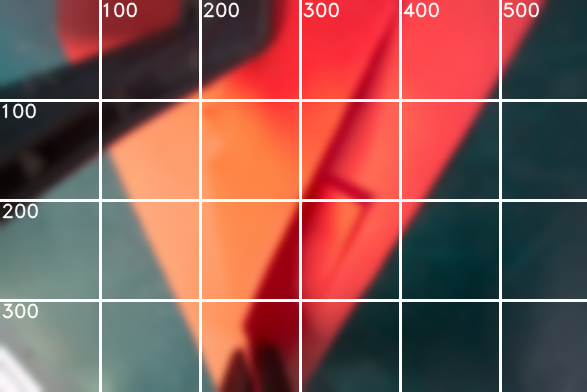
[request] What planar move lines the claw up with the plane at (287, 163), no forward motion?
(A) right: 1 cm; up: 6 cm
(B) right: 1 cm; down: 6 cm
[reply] A
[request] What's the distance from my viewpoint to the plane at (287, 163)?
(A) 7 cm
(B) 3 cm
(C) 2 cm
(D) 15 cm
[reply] A
